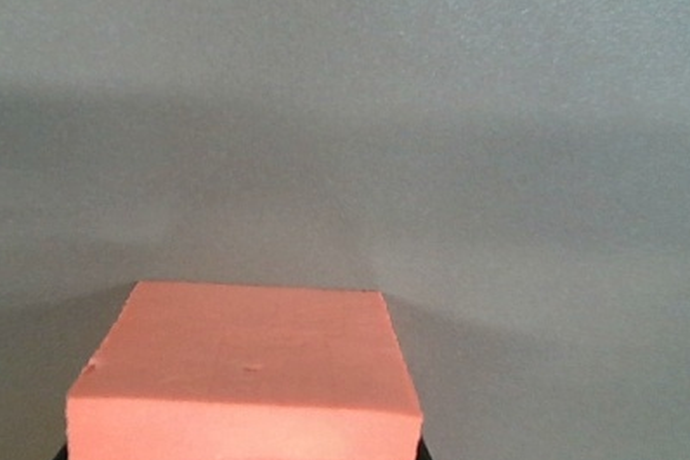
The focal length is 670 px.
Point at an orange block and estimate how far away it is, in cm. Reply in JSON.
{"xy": [245, 419], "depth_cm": 11.3}
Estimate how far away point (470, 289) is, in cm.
17.2
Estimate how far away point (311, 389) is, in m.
0.120
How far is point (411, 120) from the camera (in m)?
0.163
